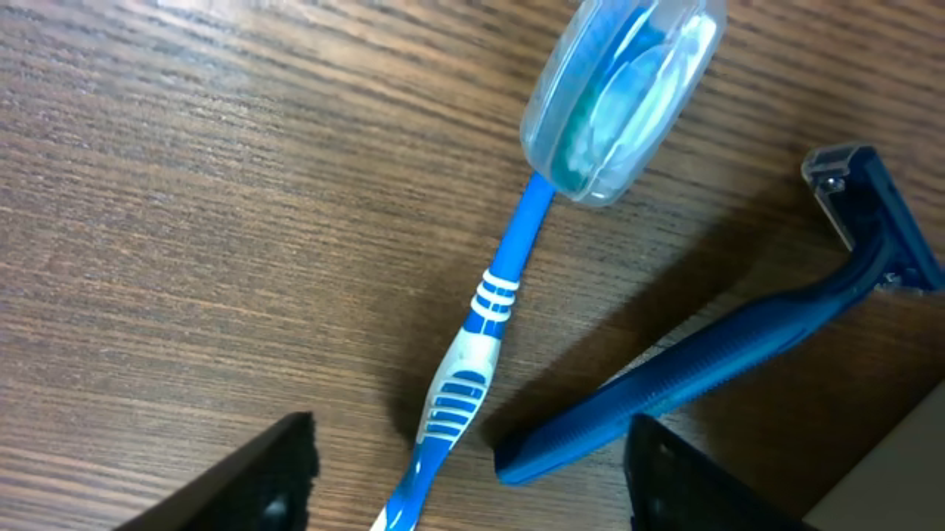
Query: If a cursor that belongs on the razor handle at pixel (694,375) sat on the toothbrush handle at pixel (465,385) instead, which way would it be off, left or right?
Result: Left.
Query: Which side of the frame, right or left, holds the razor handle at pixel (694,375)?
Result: Right.
